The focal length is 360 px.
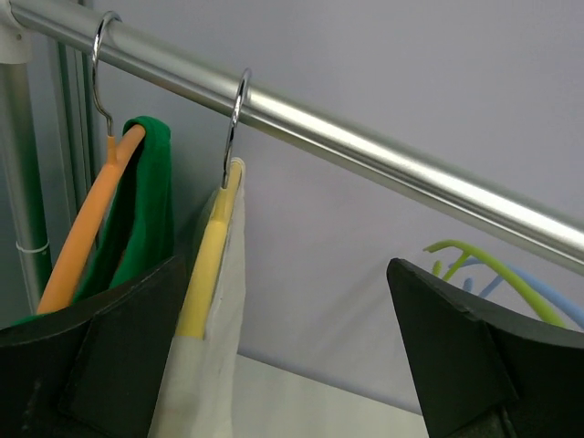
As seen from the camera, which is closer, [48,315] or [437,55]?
[48,315]

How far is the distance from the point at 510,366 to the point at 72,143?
48.4 centimetres

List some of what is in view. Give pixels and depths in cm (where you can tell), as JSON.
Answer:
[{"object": "orange hanger", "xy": [87, 237]}, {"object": "cream t-shirt", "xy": [214, 365]}, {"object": "yellow hanger", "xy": [212, 255]}, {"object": "green garment", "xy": [151, 201], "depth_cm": 27.8}]

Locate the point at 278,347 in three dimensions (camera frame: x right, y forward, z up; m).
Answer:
(-0.025, 0.623, -0.219)

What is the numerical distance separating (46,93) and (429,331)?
17.52 inches

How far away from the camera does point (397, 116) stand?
359 mm

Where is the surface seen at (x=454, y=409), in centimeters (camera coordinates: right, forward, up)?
(4.2, 9.1, -4.8)

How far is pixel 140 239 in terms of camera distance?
0.237m

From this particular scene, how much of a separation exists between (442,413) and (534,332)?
40mm

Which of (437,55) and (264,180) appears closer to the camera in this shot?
(437,55)

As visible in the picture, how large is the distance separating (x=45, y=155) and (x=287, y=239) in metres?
0.316

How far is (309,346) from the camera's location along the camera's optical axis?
60.5cm

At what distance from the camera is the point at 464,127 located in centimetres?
35.3

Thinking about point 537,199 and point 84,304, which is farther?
point 537,199

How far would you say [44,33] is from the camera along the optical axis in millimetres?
169

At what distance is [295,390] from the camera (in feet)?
2.064

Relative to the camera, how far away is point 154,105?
402mm

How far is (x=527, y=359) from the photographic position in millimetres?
63
